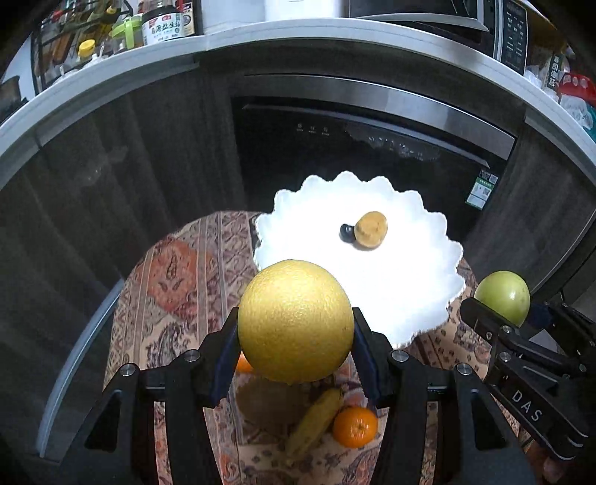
Let's figure out how wide the yellow fruit located at 294,312 is.
[1] 1.2 centimeters [2] 0.6 centimeters [3] 4.9 centimeters [4] 2.5 centimeters
[3] 4.9 centimeters
Depth check: which is nearer the camera, the yellow fruit located at 294,312 or the patterned cloth?
[1] the patterned cloth [2] the yellow fruit
[2] the yellow fruit
what's the real distance the yellow fruit located at 294,312 to the patterned cloth located at 178,295
[1] 43.7 centimeters [2] 27.7 centimeters [3] 17.5 centimeters
[2] 27.7 centimeters
